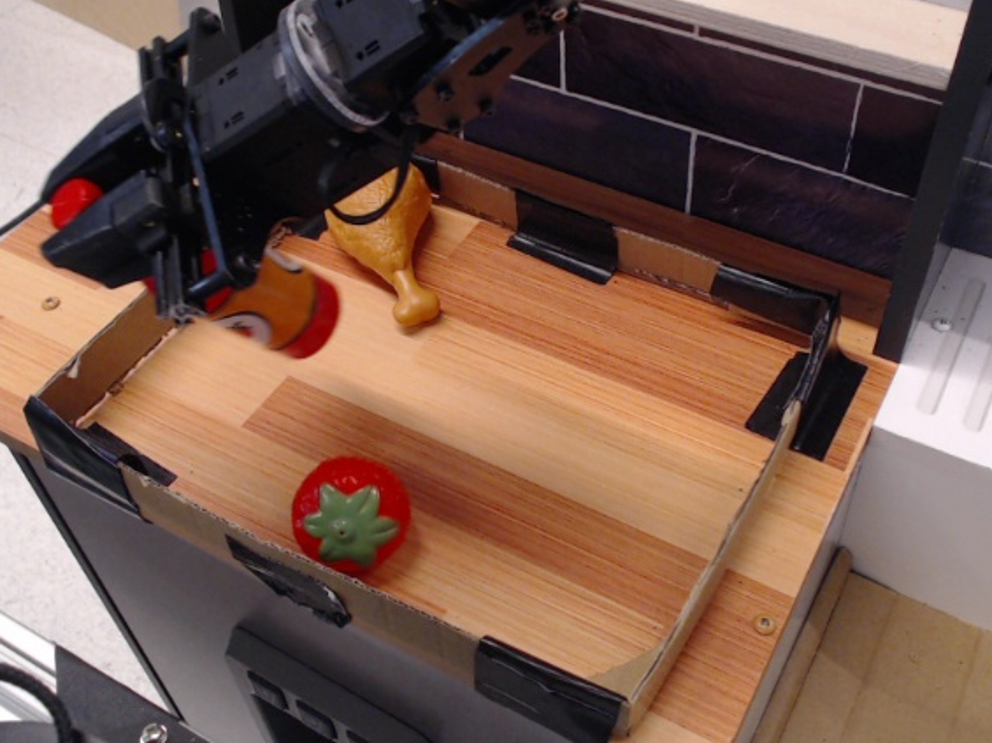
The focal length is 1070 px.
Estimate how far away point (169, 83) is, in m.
0.335
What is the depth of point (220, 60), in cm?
33.2
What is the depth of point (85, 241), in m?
0.311
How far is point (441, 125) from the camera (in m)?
0.314
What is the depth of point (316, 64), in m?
0.286
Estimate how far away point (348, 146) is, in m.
0.310
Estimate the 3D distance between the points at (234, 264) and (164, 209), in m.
0.028
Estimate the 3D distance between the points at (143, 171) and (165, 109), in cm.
2.8
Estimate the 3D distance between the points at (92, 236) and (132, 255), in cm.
2.0
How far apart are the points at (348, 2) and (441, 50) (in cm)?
2.8
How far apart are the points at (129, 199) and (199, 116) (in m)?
0.031
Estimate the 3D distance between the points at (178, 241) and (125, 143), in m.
0.041
